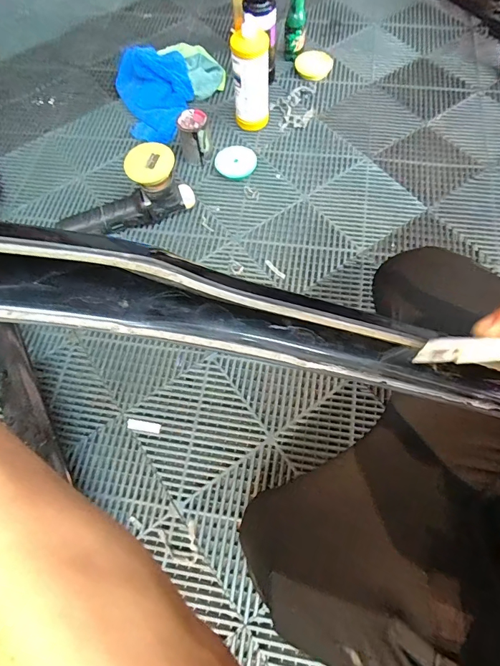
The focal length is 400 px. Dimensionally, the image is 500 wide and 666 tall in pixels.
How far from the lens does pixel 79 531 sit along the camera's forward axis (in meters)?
0.208

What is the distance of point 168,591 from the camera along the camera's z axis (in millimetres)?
216

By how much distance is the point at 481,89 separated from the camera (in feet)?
3.361

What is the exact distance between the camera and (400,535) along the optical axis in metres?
0.418

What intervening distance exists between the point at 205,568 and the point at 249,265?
57.1 cm

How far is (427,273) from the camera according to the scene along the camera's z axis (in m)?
0.460

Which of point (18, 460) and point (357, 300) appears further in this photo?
point (357, 300)

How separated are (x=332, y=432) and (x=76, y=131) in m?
0.988

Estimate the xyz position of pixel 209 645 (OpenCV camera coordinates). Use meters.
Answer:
(-0.021, 0.164, 0.209)

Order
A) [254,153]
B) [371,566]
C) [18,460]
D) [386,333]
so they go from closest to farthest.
[18,460]
[386,333]
[371,566]
[254,153]

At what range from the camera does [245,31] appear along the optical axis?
830mm

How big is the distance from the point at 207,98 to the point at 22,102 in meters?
0.517

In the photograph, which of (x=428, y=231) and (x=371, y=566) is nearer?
(x=371, y=566)

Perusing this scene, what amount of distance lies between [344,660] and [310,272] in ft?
2.104

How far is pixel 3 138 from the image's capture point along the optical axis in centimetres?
103.6

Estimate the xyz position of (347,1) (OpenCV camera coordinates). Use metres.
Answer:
(0.293, -1.001, 1.199)

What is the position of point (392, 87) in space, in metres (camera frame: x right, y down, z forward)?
(0.374, -0.646, 1.047)

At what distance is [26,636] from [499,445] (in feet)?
1.408

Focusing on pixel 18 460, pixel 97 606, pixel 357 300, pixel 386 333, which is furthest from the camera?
pixel 357 300

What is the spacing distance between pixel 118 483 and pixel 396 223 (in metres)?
0.776

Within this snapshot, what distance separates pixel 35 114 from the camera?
3.548ft

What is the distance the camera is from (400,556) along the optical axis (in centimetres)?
40.6

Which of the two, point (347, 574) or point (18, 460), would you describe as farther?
point (347, 574)
